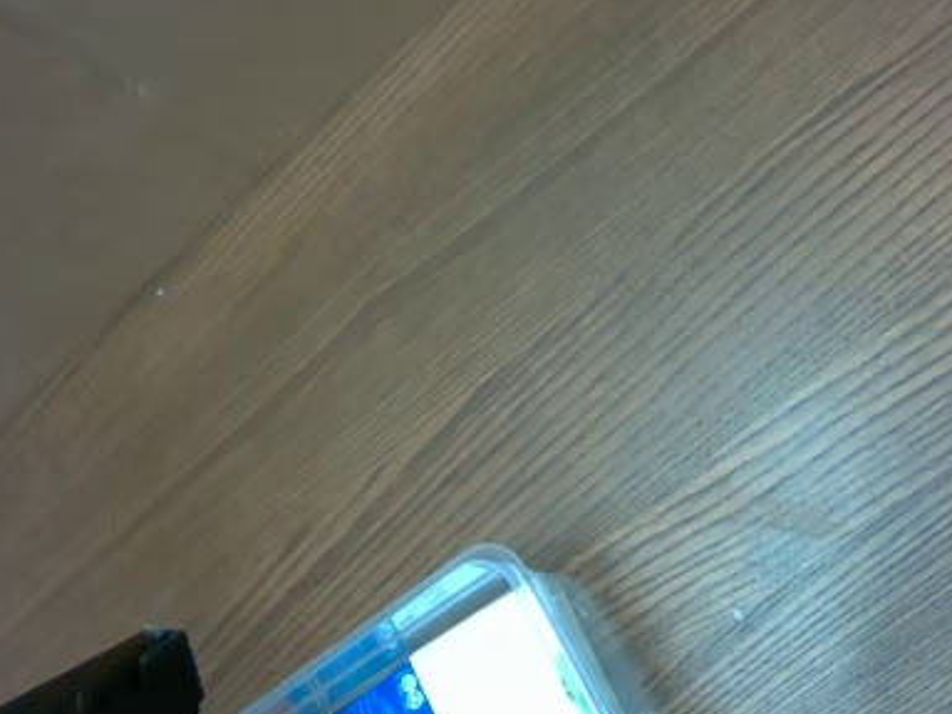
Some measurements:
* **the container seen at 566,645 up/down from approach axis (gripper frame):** down 20.7 centimeters
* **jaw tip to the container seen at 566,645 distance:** 30.8 centimeters
